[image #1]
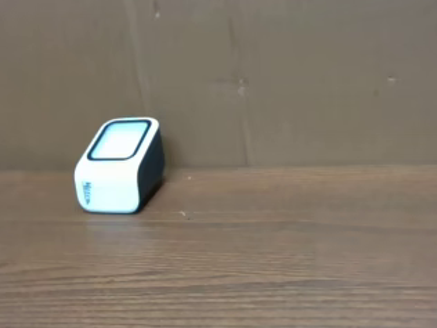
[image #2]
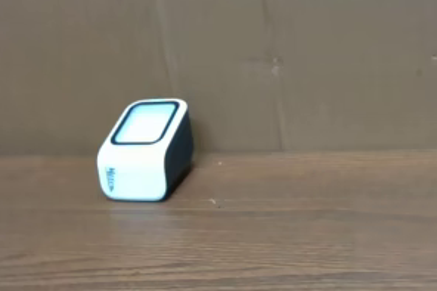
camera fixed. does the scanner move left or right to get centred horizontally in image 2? Right.
